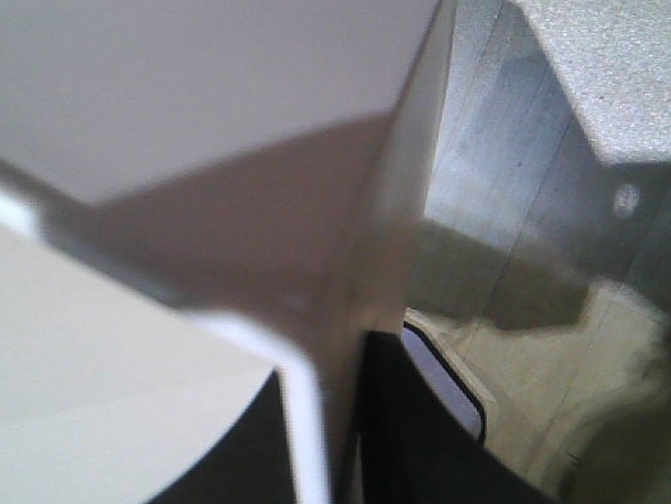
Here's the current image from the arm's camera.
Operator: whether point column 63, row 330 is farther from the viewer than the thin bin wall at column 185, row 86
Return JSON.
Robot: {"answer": true}
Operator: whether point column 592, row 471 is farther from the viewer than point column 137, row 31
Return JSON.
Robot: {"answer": true}
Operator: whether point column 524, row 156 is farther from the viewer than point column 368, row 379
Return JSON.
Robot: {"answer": true}
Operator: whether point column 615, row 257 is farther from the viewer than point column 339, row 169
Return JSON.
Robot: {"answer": true}
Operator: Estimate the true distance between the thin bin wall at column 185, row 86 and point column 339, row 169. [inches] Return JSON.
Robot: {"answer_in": 1.1}
